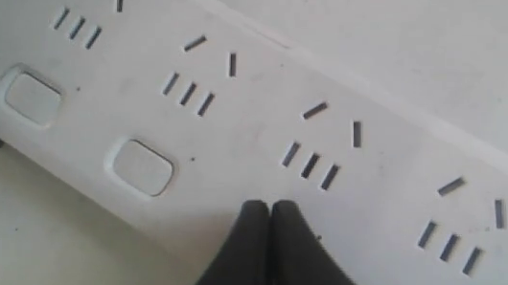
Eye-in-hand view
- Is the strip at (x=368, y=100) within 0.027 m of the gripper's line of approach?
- Nope
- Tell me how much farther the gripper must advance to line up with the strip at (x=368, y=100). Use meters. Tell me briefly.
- The strip at (x=368, y=100): 0.021 m.
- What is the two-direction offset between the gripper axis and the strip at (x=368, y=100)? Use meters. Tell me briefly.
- Go 0.030 m to the right and 0.037 m up.
